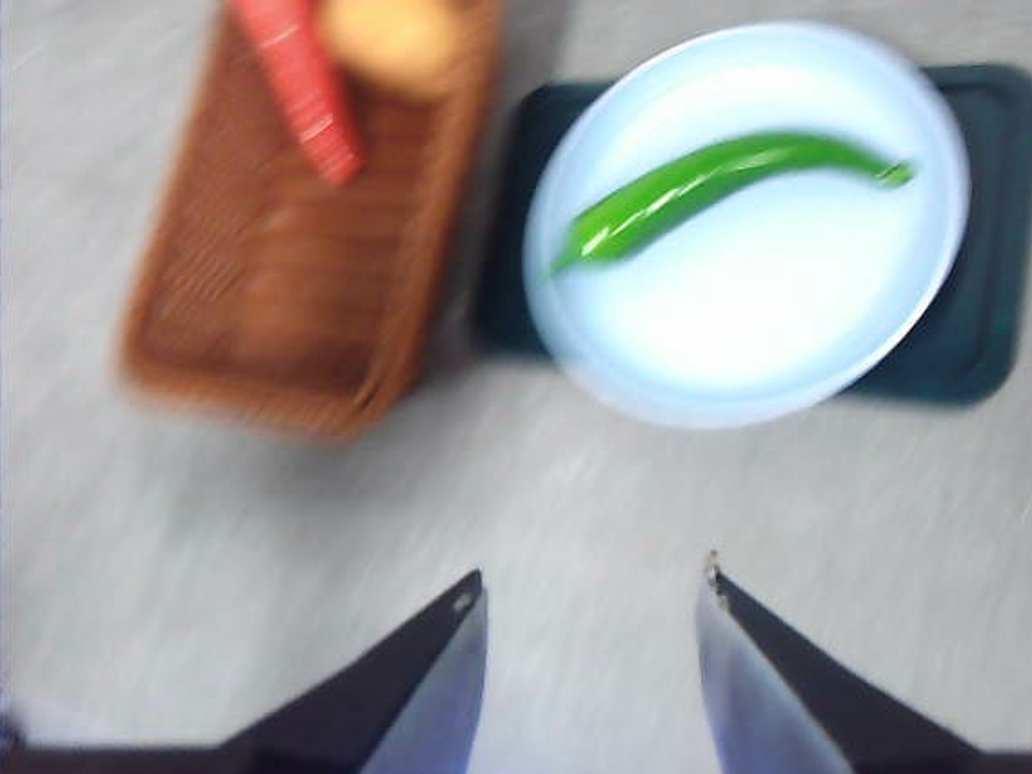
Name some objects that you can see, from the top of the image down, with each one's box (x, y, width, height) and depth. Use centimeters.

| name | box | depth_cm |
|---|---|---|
| brown woven basket | [122, 0, 378, 438] | 49.5 |
| red chili pepper | [231, 0, 134, 185] | 45.7 |
| yellow potato | [318, 0, 142, 100] | 43.6 |
| white plate | [523, 22, 445, 405] | 38.9 |
| green chili pepper | [551, 133, 363, 141] | 39.1 |

